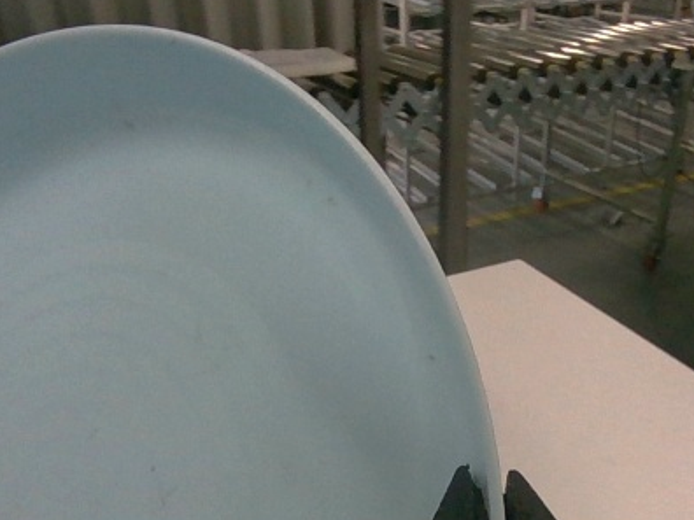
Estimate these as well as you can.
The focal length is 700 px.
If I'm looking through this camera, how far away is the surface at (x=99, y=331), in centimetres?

14.2 centimetres

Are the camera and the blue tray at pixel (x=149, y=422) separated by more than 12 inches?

No

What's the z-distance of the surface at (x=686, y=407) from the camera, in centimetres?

60.2 centimetres

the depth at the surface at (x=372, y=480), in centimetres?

10.5 centimetres

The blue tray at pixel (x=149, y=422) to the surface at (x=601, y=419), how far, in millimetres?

548 millimetres

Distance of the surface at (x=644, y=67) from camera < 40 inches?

No

